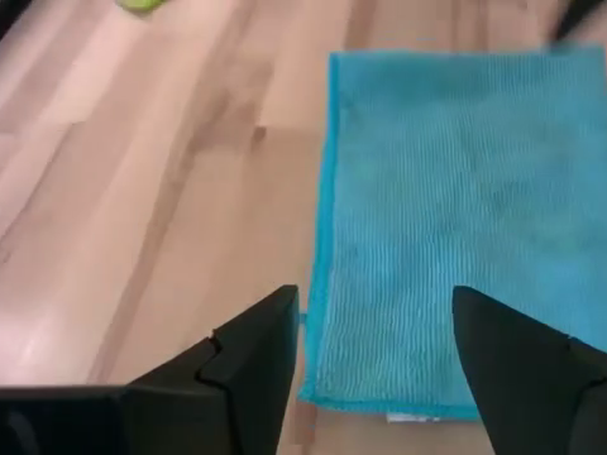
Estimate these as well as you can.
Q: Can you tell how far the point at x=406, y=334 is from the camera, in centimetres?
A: 18.6 cm
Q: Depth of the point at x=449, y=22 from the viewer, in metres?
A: 0.275 m
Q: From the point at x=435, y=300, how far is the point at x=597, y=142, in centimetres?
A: 12.7 cm
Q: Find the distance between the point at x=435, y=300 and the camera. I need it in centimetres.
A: 18.9 cm
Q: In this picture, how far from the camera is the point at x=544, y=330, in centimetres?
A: 7.4 cm
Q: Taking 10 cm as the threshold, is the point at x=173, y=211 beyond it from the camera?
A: yes
